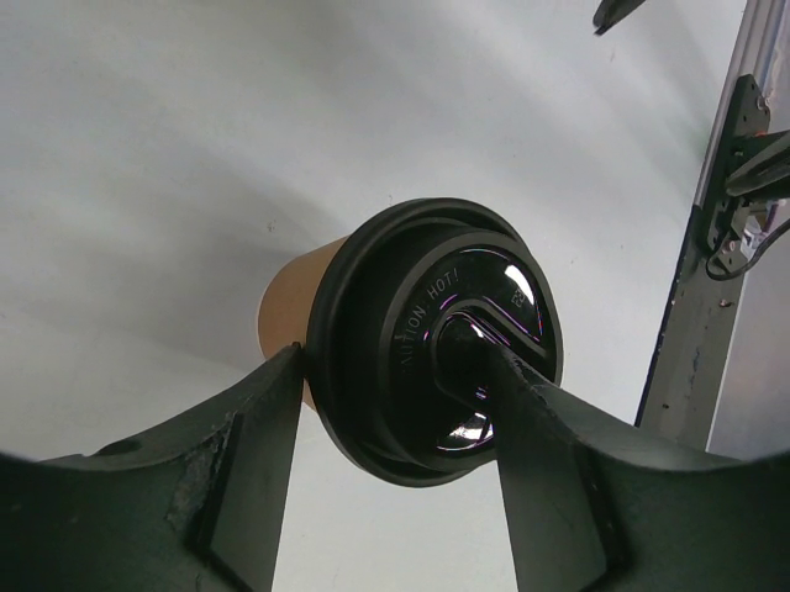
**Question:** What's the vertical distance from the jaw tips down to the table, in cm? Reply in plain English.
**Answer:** I'd estimate 8.3 centimeters.

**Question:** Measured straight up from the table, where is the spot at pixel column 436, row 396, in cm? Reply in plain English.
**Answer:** Its height is 10.1 centimeters.

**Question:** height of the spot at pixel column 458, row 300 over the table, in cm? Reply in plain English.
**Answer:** It's 10.2 centimeters up.

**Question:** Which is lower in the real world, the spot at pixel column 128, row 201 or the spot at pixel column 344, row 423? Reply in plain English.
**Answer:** It's the spot at pixel column 128, row 201.

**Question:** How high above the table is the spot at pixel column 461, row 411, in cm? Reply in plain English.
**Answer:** Its height is 10.1 centimeters.

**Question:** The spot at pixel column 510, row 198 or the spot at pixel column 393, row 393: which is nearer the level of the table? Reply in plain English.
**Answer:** The spot at pixel column 510, row 198 is lower.

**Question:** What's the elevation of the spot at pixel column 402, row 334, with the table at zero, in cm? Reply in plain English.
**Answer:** Its height is 10.1 centimeters.

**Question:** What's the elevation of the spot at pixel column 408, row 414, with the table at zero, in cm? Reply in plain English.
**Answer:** Its height is 10.1 centimeters.

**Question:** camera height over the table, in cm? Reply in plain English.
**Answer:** The camera is at 20.7 centimeters.

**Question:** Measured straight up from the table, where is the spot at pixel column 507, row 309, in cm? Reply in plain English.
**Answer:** Its height is 10.2 centimeters.

